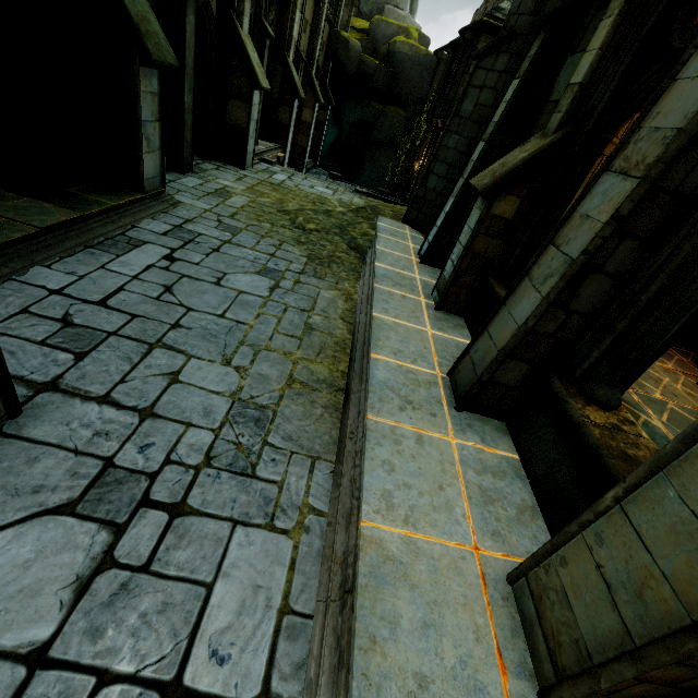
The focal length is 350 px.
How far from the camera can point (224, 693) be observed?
192 cm

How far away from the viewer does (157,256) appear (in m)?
5.52

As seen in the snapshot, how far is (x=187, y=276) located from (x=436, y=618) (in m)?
5.14

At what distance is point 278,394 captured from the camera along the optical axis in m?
3.86

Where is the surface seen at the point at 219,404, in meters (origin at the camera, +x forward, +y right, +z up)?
(3.51, -1.30, -0.55)

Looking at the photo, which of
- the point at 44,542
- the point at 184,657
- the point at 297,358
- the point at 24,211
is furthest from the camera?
the point at 24,211

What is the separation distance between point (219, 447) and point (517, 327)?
3.09 meters

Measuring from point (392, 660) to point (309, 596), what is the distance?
66 cm

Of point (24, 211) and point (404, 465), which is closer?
point (404, 465)

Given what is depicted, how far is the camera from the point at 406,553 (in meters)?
2.53

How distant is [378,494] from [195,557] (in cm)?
140

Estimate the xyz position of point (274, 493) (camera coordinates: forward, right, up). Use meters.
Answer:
(2.93, -0.63, -1.21)

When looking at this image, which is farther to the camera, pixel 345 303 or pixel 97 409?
pixel 345 303

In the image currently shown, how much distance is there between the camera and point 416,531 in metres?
2.69

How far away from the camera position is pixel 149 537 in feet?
7.91

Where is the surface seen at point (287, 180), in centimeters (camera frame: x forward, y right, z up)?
(1244, -220, 600)

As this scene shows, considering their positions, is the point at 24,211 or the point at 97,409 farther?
the point at 24,211

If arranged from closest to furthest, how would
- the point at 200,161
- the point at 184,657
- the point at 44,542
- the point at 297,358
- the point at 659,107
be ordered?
1. the point at 184,657
2. the point at 44,542
3. the point at 659,107
4. the point at 297,358
5. the point at 200,161

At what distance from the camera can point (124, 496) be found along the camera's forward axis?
101 inches

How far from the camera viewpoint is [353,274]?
23.7ft

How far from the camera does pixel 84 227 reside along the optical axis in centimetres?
530

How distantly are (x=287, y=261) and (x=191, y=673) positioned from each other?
6012 mm

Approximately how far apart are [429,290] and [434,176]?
4847 mm
